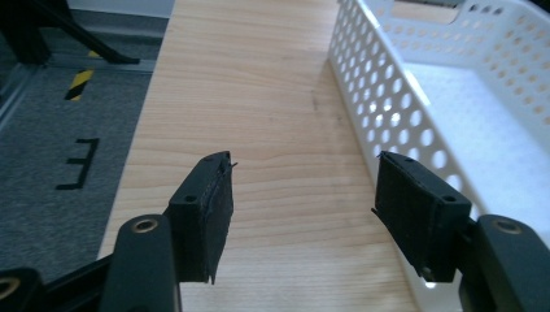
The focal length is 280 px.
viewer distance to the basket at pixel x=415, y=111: 159 millimeters
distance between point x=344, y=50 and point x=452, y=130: 130 millimeters
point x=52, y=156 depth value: 908 millimeters
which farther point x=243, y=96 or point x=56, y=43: point x=56, y=43
